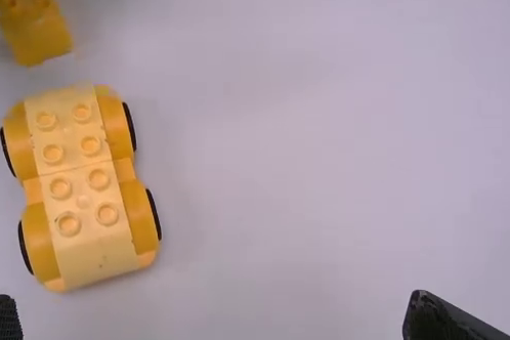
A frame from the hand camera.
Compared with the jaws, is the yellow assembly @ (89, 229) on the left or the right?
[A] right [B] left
[B] left

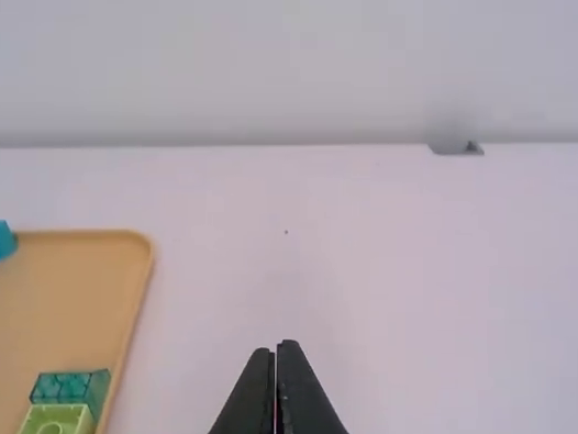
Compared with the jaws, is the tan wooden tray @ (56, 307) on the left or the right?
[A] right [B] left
[B] left

